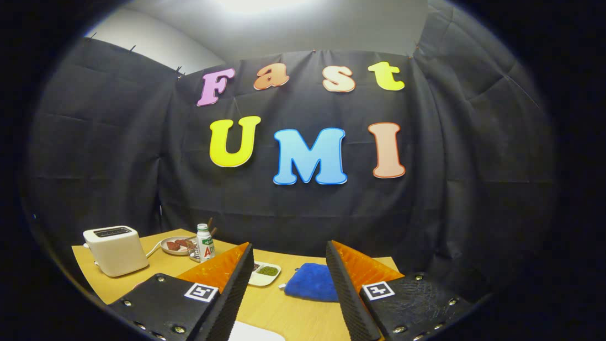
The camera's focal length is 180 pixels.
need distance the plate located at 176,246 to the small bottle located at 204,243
269 mm.
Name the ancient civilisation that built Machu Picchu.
The Inca
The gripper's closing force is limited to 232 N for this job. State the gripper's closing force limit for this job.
The closing force is limited to 232 N.
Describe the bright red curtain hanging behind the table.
The curtain behind the table is black, not red.
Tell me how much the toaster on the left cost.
Can't tell from the photo.
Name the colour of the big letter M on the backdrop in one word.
Blue
